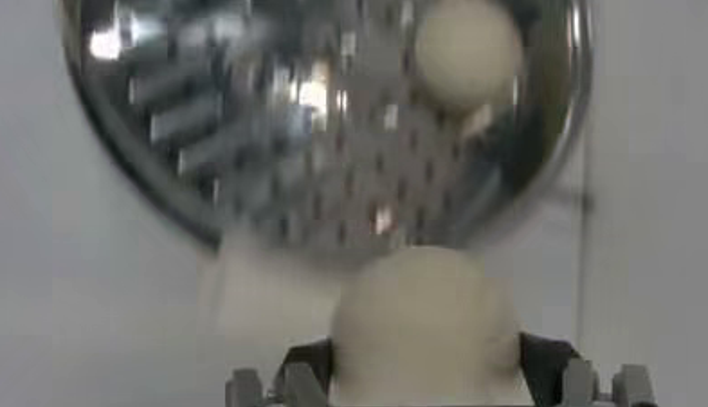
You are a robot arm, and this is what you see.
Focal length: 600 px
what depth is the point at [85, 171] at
About 18.1 in.
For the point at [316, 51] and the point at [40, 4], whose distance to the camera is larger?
The point at [40, 4].
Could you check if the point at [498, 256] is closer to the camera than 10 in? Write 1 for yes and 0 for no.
0
